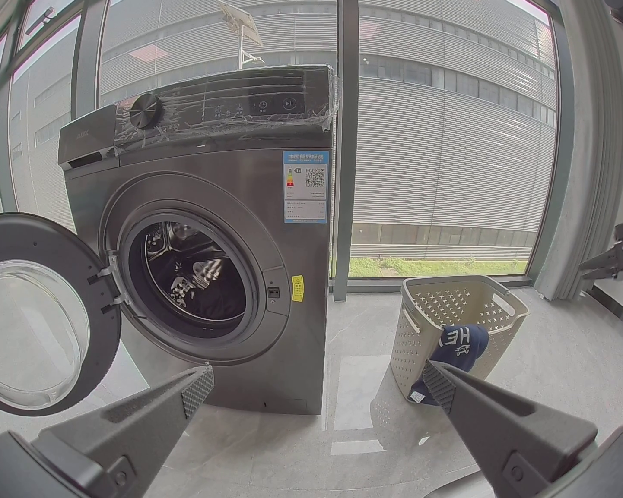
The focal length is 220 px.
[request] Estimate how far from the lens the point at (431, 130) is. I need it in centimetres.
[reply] 94.4
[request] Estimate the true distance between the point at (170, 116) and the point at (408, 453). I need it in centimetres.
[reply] 93.3
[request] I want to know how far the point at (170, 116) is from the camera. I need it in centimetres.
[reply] 28.5
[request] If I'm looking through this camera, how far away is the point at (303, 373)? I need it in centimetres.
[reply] 49.2
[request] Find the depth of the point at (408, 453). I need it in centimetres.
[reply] 45.1
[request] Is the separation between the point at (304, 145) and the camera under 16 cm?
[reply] No
